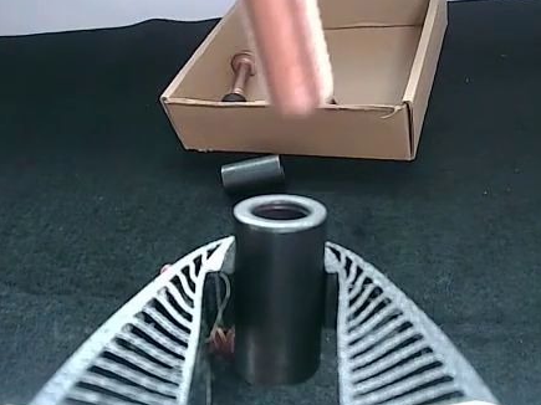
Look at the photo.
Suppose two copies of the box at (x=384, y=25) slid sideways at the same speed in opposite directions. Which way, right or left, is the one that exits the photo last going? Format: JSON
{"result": "left"}
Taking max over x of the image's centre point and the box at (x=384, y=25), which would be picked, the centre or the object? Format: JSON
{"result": "the object"}
